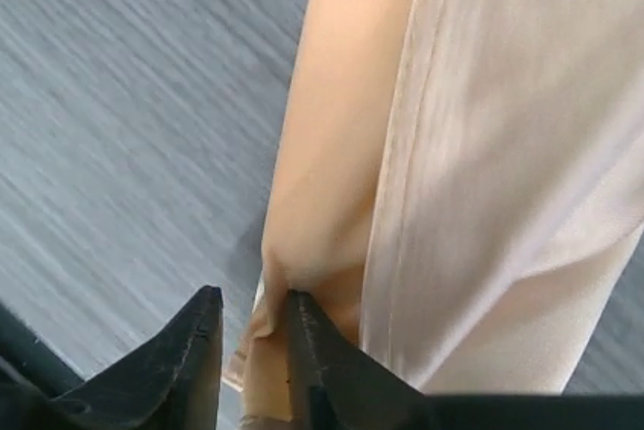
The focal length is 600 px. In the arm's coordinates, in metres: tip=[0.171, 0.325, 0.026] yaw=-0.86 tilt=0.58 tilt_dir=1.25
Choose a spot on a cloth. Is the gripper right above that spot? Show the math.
Cloth: at (570, 5)
Spot straight below the gripper: (252, 305)
Error right in the picture ~ 0.059 m
Error up in the picture ~ 0.072 m
Picture right, in the arm's axes = (cos(yaw), sin(yaw)) = (cos(-0.86), sin(-0.86)) = (0.652, -0.758)
Picture up, in the arm's axes = (-sin(yaw), cos(yaw)) = (0.758, 0.652)
Move = error right * picture right + error up * picture up = 0.059 * (0.652, -0.758) + 0.072 * (0.758, 0.652) = (0.093, 0.002) m
Target = tip + move = (0.171, 0.325) + (0.093, 0.002) = (0.264, 0.327) m
Distance to move = sqrt(0.093**2 + 0.002**2) = 0.093 m
Lined up (within 0.02 m)? 0.093 >= 0.02, so no
